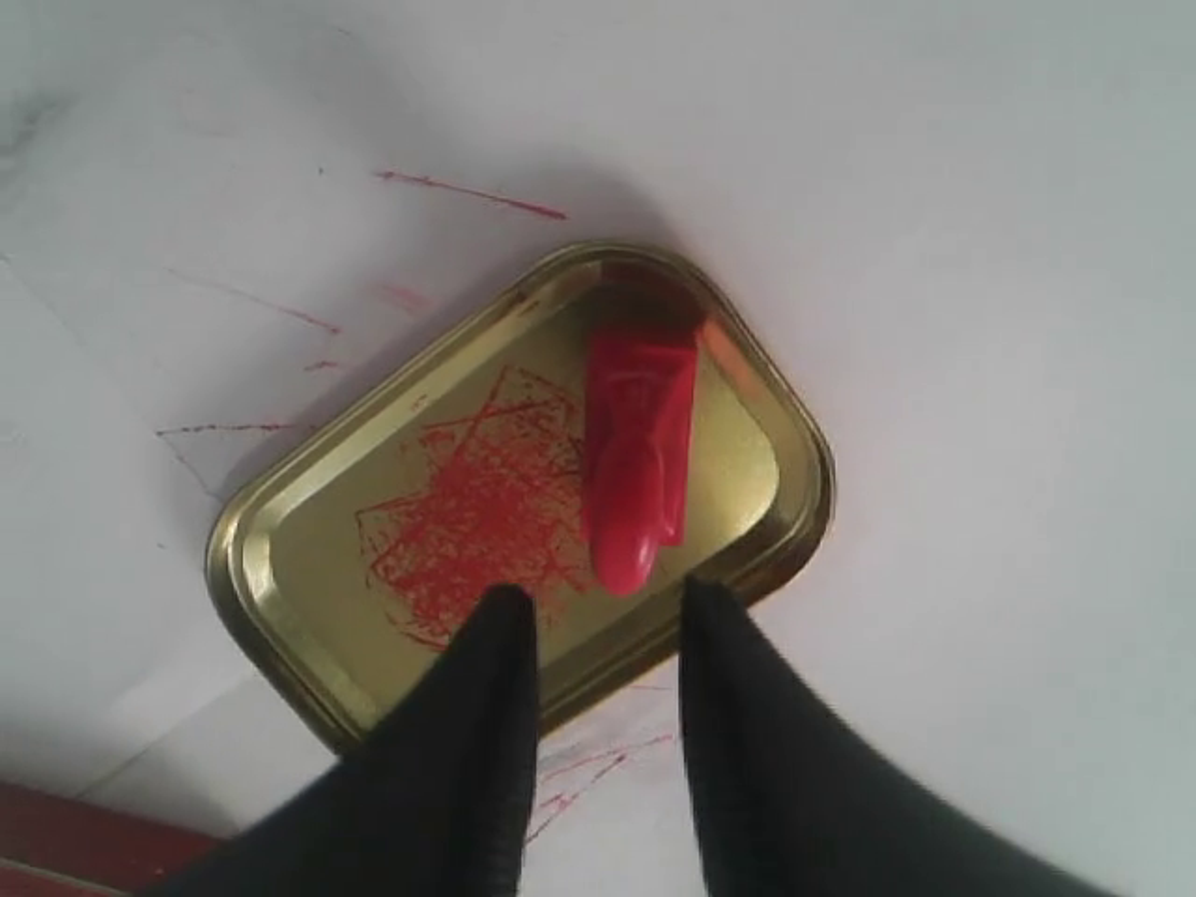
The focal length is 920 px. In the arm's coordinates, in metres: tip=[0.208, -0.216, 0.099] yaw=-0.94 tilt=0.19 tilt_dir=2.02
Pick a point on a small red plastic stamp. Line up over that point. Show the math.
Small red plastic stamp: at (641, 372)
Going straight down, the gripper lands at: (642, 533)
Error right in the image: about -0.004 m
Error up in the image: about 0.019 m
Image right, in the arm's axes = (cos(yaw), sin(yaw)) = (cos(-0.94), sin(-0.94)) = (0.590, -0.808)
Image up, in the arm's axes = (-sin(yaw), cos(yaw)) = (0.808, 0.590)
Move = error right * image right + error up * image up = -0.004 * (0.590, -0.808) + 0.019 * (0.808, 0.590) = (0.013, 0.014) m
New position = tip + move = (0.208, -0.216) + (0.013, 0.014) = (0.221, -0.202) m
Distance to move = sqrt(0.013^2 + 0.014^2) = 0.019 m
Lined up before the move (within 0.02 m)? 0.019 < 0.02, so yes
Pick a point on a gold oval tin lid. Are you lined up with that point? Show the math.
Gold oval tin lid: at (350, 559)
Going straight down, the gripper lands at: (642, 533)
Error right in the image: about -0.072 m
Error up in the image: about -0.034 m
Image right, in the arm's axes = (cos(yaw), sin(yaw)) = (cos(-0.94), sin(-0.94)) = (0.590, -0.808)
Image up, in the arm's axes = (-sin(yaw), cos(yaw)) = (0.808, 0.590)
Move = error right * image right + error up * image up = -0.072 * (0.590, -0.808) + (-0.034) * (0.808, 0.590) = (-0.070, 0.038) m
New position = tip + move = (0.208, -0.216) + (-0.070, 0.038) = (0.138, -0.178) m
Distance to move = sqrt((-0.070)^2 + 0.038^2) = 0.080 m
Lined up (within 0.02 m)? 0.080 >= 0.02, so no
